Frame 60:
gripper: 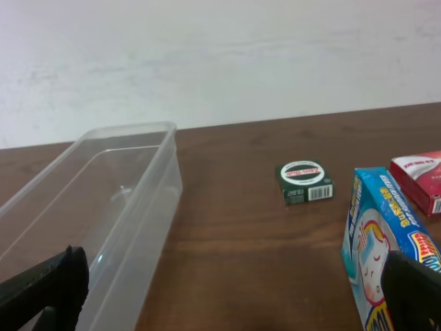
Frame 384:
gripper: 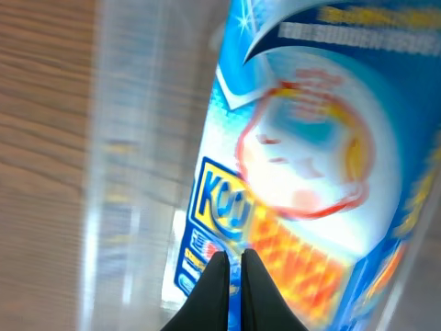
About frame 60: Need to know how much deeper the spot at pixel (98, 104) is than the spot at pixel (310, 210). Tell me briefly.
10.2 inches behind.

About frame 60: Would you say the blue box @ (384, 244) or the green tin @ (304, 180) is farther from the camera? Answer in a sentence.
The green tin is the more distant one.

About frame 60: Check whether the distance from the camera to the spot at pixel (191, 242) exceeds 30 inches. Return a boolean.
False

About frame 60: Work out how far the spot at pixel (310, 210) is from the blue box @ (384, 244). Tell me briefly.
Best guess: 6.6 inches.

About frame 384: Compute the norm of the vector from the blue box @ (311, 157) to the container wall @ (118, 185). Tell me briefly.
roughly 5.5 inches

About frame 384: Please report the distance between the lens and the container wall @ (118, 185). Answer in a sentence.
The container wall @ (118, 185) sits about 8.2 inches away.

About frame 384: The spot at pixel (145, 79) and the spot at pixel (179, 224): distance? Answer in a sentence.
It comes to 3.9 inches.

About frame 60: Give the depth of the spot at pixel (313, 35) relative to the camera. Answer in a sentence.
The depth is 20.2 inches.

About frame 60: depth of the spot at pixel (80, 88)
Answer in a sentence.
The depth is 23.6 inches.

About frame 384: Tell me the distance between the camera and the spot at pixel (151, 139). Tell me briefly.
Looks like 7.8 inches.

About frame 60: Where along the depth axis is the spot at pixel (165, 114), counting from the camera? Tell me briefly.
Looks like 24.3 inches.

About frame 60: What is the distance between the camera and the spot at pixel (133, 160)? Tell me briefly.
Depth: 16.9 inches.

